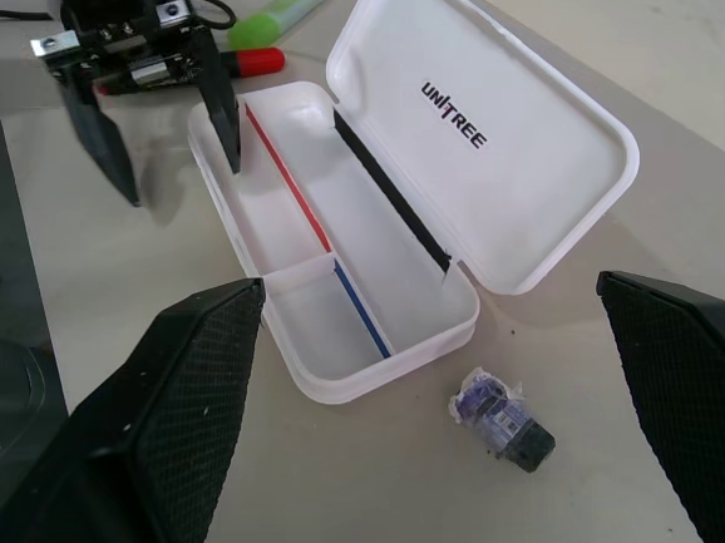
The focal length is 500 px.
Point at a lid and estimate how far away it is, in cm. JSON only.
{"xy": [506, 159], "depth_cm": 22.3}
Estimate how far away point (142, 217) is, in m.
0.26
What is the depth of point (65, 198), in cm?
26.7
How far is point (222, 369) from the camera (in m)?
0.08
